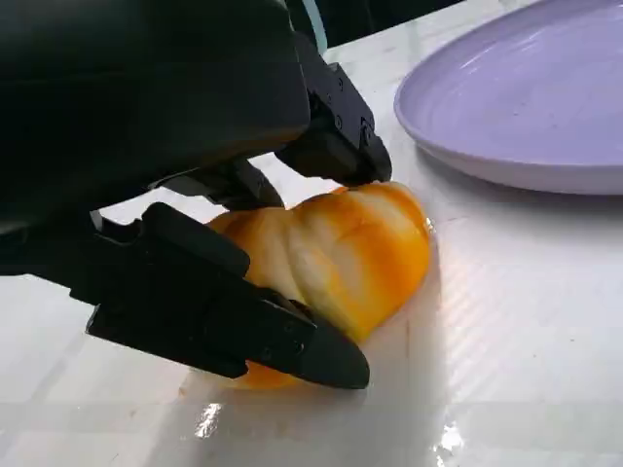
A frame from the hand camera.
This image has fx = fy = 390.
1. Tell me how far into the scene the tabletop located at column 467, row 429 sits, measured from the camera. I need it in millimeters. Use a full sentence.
The tabletop located at column 467, row 429 is at a depth of 100 mm.
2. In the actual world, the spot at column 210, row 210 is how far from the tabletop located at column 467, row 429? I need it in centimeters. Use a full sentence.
Between the spot at column 210, row 210 and the tabletop located at column 467, row 429, the distance is 20.4 cm.
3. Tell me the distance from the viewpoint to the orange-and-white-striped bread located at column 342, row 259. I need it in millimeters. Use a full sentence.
The estimated depth of the orange-and-white-striped bread located at column 342, row 259 from the camera is 121 mm.
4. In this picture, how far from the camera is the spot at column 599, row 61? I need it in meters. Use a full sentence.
In this image, the depth of the spot at column 599, row 61 is roughly 0.206 m.
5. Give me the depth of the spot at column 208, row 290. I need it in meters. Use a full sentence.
In camera coordinates, the spot at column 208, row 290 has a depth of 0.088 m.
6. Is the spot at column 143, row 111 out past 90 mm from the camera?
no
